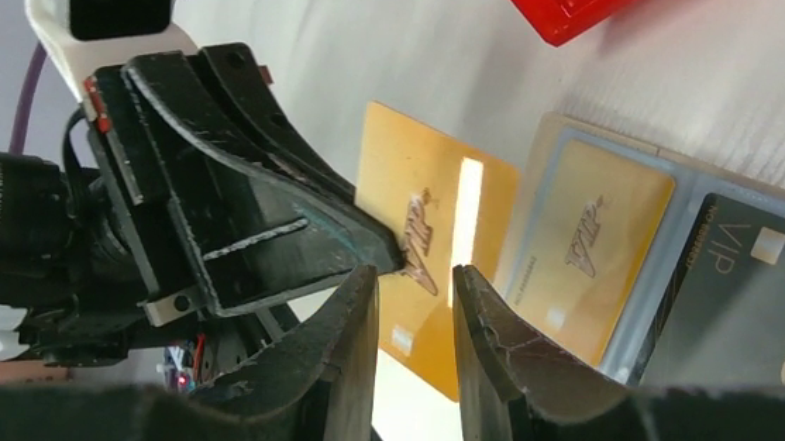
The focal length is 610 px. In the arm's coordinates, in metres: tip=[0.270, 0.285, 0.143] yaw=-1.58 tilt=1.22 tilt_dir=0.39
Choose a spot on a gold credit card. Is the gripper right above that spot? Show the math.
Gold credit card: pixel (603, 197)
Spot straight below the gripper: (653, 284)
Gap right in the image ≈ -0.019 m
Gap up in the image ≈ 0.037 m
Image right, in the arm's axes = (cos(yaw), sin(yaw)) = (cos(-1.58), sin(-1.58)) = (-0.009, -1.000)
Image up, in the arm's axes = (-sin(yaw), cos(yaw)) = (1.000, -0.009)
Move = gap right × image right + gap up × image up = -0.019 × (-0.009, -1.000) + 0.037 × (1.000, -0.009) = (0.037, 0.019) m
Target = tip + move = (0.270, 0.285) + (0.037, 0.019) = (0.307, 0.304) m
Distance to move = √(0.037² + 0.019²) = 0.042 m
Lined up (within 0.02 m)? 0.042 ≥ 0.02, so no
